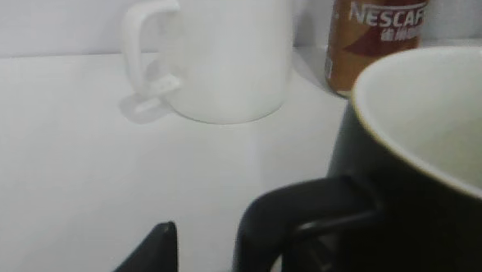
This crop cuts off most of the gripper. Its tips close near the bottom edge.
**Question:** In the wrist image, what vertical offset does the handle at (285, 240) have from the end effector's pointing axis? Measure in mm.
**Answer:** 23 mm up

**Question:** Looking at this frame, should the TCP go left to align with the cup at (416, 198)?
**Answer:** No

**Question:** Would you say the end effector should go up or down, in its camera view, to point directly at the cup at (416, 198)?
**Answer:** Up

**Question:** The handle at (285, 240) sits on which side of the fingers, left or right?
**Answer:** Right

